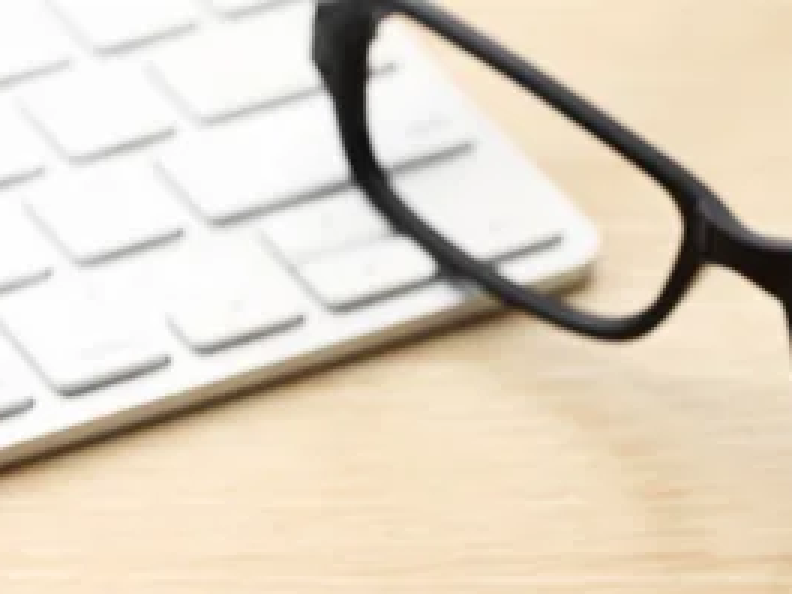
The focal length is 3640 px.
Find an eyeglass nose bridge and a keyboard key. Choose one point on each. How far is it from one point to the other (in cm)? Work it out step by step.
Eyeglass nose bridge: at (748, 250), depth ≈ 46.3 cm
Keyboard key: at (298, 154), depth ≈ 50.8 cm
Difference in the image plane ≈ 5.8 cm
Depth difference = 50.8 - 46.3 = 4.5 cm
Distance = √(difference in the image plane² + depth difference²) = √(5.8² + 4.5²) = 7.3 cm
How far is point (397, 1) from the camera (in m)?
0.50
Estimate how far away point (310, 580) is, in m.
0.45
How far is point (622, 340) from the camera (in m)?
0.48
